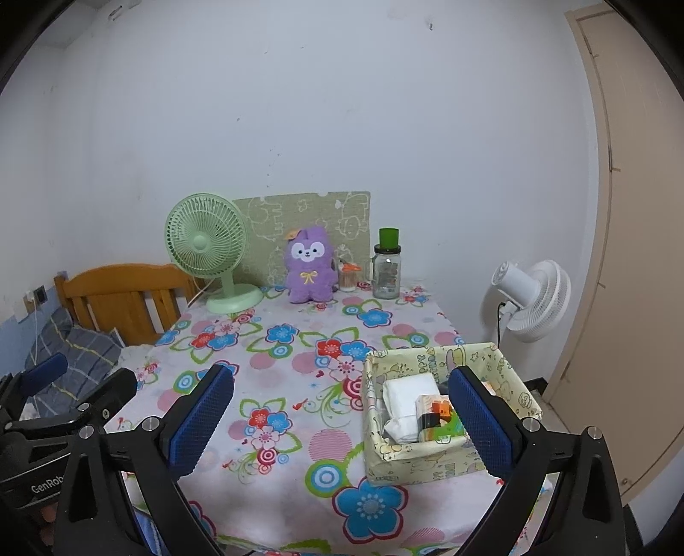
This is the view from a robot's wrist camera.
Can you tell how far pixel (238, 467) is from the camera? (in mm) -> 271
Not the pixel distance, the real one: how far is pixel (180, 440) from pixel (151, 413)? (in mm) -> 417
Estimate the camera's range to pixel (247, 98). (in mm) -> 598
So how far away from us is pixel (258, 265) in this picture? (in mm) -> 816
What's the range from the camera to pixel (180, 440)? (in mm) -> 61
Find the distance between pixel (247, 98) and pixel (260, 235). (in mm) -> 445
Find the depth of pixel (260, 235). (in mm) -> 777
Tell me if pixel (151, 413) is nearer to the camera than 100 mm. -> no
